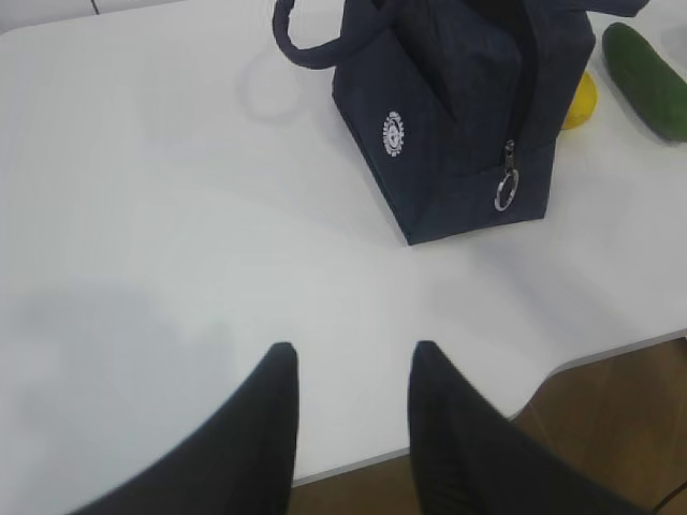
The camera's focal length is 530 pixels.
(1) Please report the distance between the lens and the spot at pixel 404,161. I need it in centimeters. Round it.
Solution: around 42 centimeters
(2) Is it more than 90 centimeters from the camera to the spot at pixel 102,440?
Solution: no
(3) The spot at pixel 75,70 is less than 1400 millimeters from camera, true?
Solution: yes
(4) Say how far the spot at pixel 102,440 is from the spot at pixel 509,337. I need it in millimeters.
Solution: around 294 millimeters
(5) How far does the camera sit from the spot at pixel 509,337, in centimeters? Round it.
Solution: around 39 centimeters
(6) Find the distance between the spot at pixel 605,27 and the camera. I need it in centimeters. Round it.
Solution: around 62 centimeters
